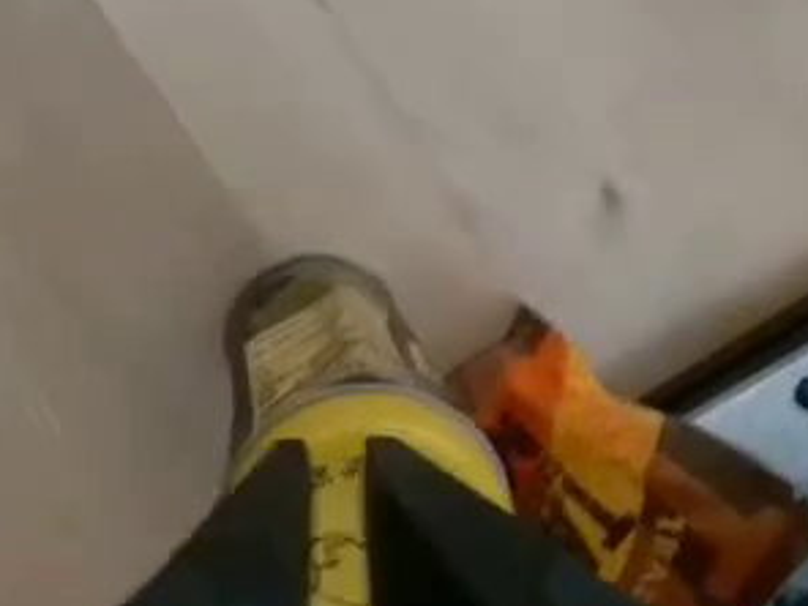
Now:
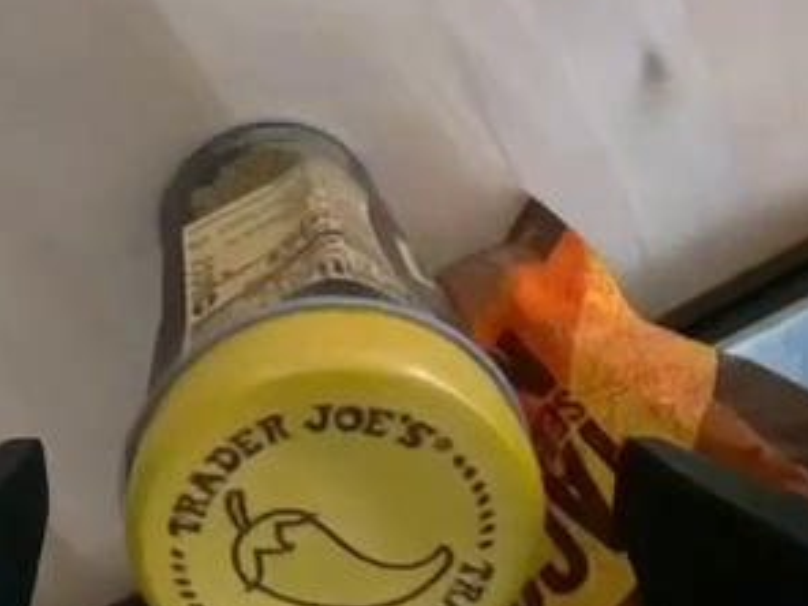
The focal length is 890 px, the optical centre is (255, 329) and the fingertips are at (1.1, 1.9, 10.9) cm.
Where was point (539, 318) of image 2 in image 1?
[529, 398]
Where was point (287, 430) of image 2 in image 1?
[328, 480]
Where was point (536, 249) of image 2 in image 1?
[528, 344]
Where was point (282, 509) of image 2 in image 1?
[328, 534]
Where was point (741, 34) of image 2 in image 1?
[677, 164]
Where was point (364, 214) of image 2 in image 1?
[382, 325]
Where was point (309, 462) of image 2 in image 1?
[345, 502]
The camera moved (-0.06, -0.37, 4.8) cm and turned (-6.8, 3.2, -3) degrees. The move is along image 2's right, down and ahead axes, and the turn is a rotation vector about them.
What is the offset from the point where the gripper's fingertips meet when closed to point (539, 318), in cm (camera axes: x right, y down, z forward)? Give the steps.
In image 1: (529, 398)
Lens distortion: small
Without the rotation = (529, 398) rotated by (6.8, -3.2, 3) degrees = (474, 305)
Parallax in x = 474 - 539 = -65 px
Pixels from centre = 474 - 255 = 219 px
Depth = (focal length * move right - pixels from centre * move ahead) / parallax = (890 * (-0.06) - 219 * 4.8) / (-65) = (-53.4 - 1051.2) / (-65) = -1104.6 / (-65) = 17.0 cm
Right of the camera = (x - centre x) * depth / focal length = (539 - 255) * 17.0 / 890 = 5.4 cm
Down from the camera = (y - centre y) * depth / focal length = (318 - 329) * 17.0 / 890 = -0.2 cm
From the fingertips = (right, down, depth) - fingertips = (5.4, -0.2, 17.0) - (1.1, 1.9, 10.9) = (4.3, -2.1, 6.1) cm
Between the fingers? no
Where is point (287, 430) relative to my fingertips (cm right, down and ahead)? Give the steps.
In image 1: (328, 480)
Lens distortion: small
Without the rotation = (328, 480) rotated by (6.8, -3.2, 3) degrees = (272, 375)
Parallax in y = 375 - 430 = -55 px
Pixels from centre = 375 - 329 = 46 px
Depth = (focal length * move down - pixels from centre * move ahead) / parallax = (890 * (-0.37) - 46 * 4.8) / (-55) = (-329.3 - 220.8) / (-55) = -550.1 / (-55) = 10.0 cm
Right of the camera = (x - centre x) * depth / focal length = (287 - 255) * 10.0 / 890 = 0.4 cm
Down from the camera = (y - centre y) * depth / focal length = (430 - 329) * 10.0 / 890 = 1.1 cm
From the fingertips = (right, down, depth) - fingertips = (0.4, 1.1, 10.0) - (1.1, 1.9, 10.9) = (-0.7, -0.8, -0.9) cm
Between the fingers? yes
